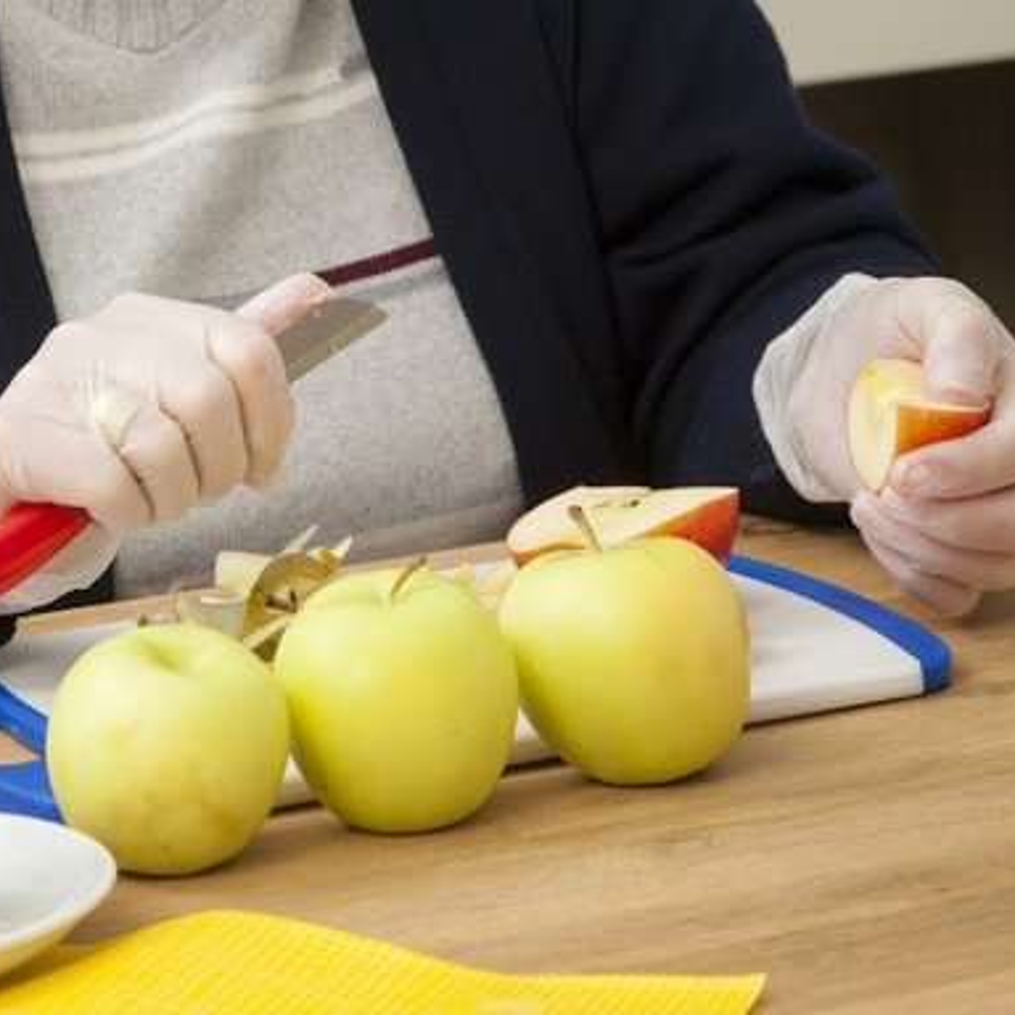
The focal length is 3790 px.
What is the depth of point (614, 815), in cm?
113.1
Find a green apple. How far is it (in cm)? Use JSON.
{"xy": [397, 699], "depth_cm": 110.5}
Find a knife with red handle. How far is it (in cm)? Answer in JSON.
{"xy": [64, 524], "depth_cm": 123.4}
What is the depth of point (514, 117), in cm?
171.1
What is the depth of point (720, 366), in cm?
167.0
